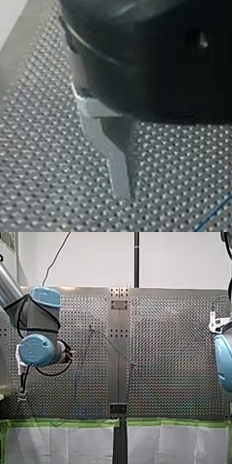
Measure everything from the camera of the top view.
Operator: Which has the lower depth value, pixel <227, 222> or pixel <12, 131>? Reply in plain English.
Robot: Pretty sure it's pixel <227, 222>.
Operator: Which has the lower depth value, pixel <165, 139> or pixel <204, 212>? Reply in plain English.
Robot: Pretty sure it's pixel <204, 212>.
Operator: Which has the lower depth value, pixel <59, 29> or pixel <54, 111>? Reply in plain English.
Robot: Pretty sure it's pixel <54, 111>.
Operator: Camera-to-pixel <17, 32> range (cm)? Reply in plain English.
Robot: Roughly 104.2 cm from the viewpoint.
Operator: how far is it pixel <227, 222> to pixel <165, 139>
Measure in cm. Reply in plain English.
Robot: Close to 18.5 cm.
